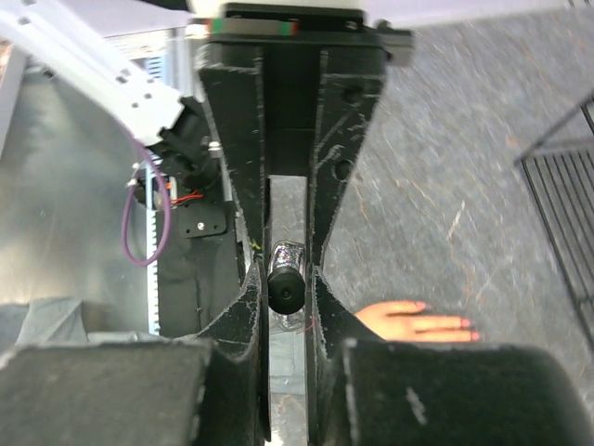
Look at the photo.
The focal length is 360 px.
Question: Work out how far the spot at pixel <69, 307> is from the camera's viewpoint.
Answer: 45 cm.

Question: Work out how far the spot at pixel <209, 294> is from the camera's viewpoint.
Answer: 50 cm.

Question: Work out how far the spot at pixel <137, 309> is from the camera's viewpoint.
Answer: 49 cm.

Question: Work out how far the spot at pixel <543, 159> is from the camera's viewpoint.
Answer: 56 cm.

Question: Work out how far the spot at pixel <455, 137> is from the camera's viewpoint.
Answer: 57 cm.

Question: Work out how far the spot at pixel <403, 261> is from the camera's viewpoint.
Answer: 51 cm.

